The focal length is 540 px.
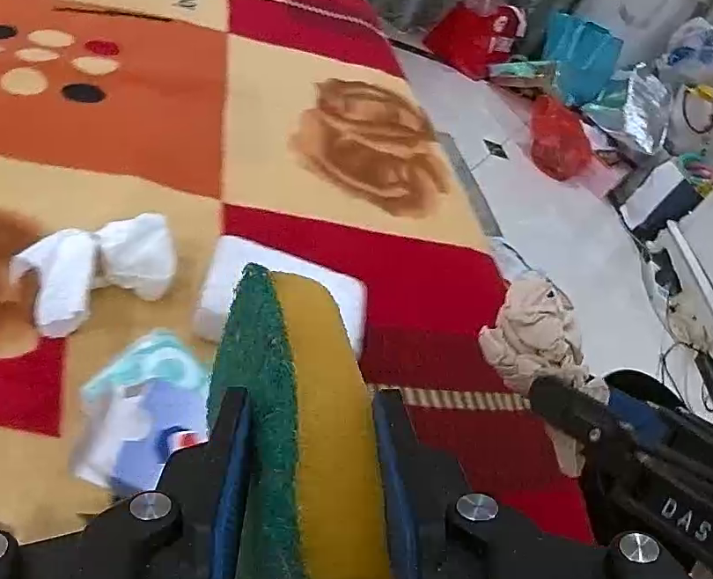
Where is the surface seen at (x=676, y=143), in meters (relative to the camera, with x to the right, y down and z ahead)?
(1.272, -0.559, 1.820)

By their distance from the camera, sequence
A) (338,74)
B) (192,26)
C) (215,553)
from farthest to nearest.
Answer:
(338,74) > (192,26) > (215,553)

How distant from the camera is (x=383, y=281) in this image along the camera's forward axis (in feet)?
1.210

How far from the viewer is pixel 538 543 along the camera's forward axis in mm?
73

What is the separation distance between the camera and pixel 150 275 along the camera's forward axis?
0.874 ft

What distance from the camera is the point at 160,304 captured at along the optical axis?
0.282 m

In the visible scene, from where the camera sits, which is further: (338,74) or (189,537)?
(338,74)

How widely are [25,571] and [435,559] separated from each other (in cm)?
6.3

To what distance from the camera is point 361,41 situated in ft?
2.032

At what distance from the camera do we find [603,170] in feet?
6.147

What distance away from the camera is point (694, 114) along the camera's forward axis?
172.5 centimetres

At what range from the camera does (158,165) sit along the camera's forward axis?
1.136 ft

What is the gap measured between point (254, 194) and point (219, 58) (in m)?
0.189

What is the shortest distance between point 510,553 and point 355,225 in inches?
13.13

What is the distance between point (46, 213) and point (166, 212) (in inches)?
3.04

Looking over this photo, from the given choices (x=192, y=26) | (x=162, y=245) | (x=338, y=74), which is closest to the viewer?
(x=162, y=245)

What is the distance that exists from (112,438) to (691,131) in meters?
2.202

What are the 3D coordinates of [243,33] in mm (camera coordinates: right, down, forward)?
(-115, -269, 517)

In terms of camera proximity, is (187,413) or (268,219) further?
(268,219)

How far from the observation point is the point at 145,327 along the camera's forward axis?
269 mm

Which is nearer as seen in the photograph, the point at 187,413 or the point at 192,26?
the point at 187,413

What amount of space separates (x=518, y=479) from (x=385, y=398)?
0.786 ft

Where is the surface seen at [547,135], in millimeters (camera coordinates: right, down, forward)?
(688, -544, 1805)
